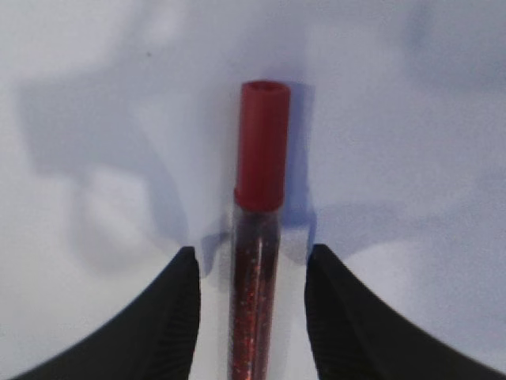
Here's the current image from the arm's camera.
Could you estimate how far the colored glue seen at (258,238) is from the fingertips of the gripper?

approx. 0.013m

